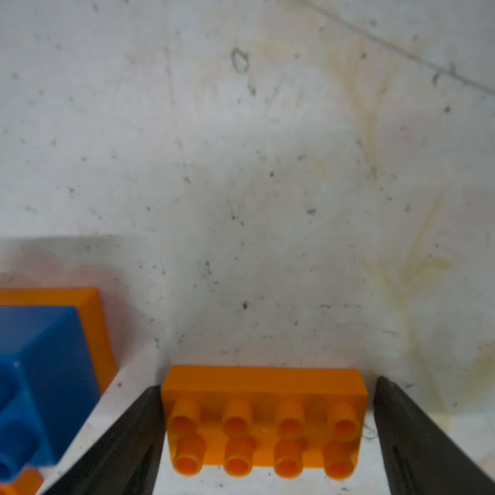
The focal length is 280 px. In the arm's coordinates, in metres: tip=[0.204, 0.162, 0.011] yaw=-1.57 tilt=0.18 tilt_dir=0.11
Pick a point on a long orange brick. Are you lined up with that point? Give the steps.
Long orange brick: pixel (265, 424)
Going straight down, the gripper lands at: (268, 400)
Offset right in the picture ≈ -0.001 m
Offset up in the picture ≈ -0.002 m
Picture right, in the arm's axes = (cos(yaw), sin(yaw)) = (cos(-1.57), sin(-1.57)) = (0.001, -1.000)
Picture up, in the arm's axes = (-sin(yaw), cos(yaw)) = (1.000, 0.001)
Move = offset right × picture right + offset up × picture up = -0.001 × (0.001, -1.000) + (-0.002) × (1.000, 0.001) = (-0.002, 0.001) m
New position = tip + move = (0.204, 0.162) + (-0.002, 0.001) = (0.202, 0.163) m
Length of the move = √((-0.002)² + 0.001²) = 0.002 m
Lined up (within 0.02 m)? 0.002 < 0.02, so yes
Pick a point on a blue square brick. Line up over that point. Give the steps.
Blue square brick: pixel (3, 364)
Going straight down, the gripper lands at: (268, 400)
Offset right in the picture ≈ -0.056 m
Offset up in the picture ≈ 0.035 m
Picture right, in the arm's axes = (cos(yaw), sin(yaw)) = (cos(-1.57), sin(-1.57)) = (0.001, -1.000)
Picture up, in the arm's axes = (-sin(yaw), cos(yaw)) = (1.000, 0.001)
Move = offset right × picture right + offset up × picture up = -0.056 × (0.001, -1.000) + 0.035 × (1.000, 0.001) = (0.035, 0.056) m
New position = tip + move = (0.204, 0.162) + (0.035, 0.056) = (0.239, 0.218) m
Length of the move = √(0.035² + 0.056²) = 0.066 m
Already lined up (within 0.02 m)? 0.066 ≥ 0.02, so no
